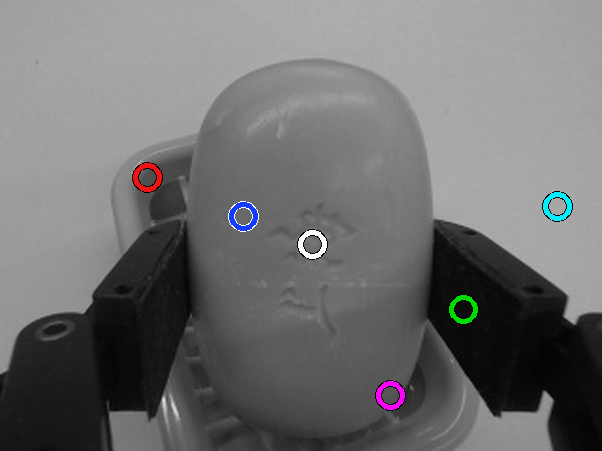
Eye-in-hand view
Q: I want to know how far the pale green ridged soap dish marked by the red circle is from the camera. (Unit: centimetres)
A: 14.0
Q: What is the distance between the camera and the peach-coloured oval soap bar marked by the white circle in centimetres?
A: 8.2
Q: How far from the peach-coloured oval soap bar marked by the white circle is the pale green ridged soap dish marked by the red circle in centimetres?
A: 8.3
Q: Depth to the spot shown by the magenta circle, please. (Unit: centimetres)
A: 9.3
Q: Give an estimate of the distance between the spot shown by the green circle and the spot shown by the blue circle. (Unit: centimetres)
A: 4.8
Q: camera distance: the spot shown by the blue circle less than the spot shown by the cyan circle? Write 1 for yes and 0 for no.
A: 1
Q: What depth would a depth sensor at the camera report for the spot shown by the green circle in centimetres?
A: 8.5
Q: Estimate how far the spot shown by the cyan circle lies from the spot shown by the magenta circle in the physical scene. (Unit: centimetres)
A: 13.4
